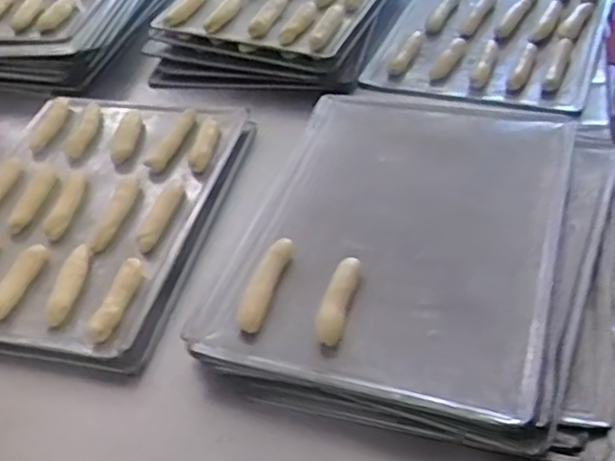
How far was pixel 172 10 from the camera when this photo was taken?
1.160 m

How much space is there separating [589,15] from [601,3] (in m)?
0.047

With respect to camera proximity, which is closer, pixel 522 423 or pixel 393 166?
pixel 522 423

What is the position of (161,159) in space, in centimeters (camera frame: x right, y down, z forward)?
(-20.3, -9.8, 96.2)

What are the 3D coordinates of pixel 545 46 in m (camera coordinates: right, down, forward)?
(0.373, -0.287, 1.098)

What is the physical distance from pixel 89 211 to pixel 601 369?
0.642 meters

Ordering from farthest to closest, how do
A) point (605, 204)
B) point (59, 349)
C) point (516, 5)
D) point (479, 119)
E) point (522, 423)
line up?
point (516, 5) → point (479, 119) → point (605, 204) → point (59, 349) → point (522, 423)

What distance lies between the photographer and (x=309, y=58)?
1.078 meters

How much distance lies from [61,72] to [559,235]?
32.78 inches

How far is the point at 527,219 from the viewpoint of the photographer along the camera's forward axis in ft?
2.566

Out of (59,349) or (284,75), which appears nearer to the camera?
(59,349)

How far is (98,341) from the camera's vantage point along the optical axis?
2.403ft

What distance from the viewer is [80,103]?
108.8cm

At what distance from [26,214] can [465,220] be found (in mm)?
558

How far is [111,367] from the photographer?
2.392 feet

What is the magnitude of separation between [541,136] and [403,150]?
7.02 inches

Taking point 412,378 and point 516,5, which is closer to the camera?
point 412,378

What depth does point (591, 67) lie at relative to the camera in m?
1.077

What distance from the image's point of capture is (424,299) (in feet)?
2.334

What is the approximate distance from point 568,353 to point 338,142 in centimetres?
38.7

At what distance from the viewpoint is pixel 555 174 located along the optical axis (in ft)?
2.780

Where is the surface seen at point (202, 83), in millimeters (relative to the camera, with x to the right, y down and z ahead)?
(-170, -239, 1129)

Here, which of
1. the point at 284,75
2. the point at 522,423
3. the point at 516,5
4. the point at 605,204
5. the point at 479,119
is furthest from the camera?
the point at 516,5
